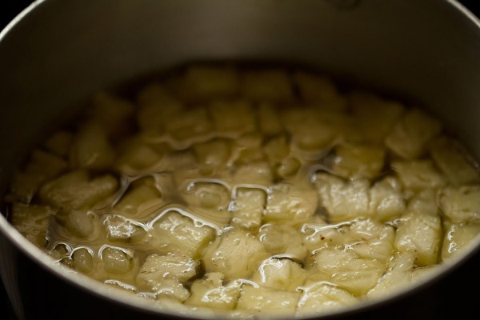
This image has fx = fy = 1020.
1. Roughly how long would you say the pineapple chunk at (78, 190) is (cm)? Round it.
3 cm
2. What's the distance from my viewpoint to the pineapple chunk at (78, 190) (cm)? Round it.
42 cm
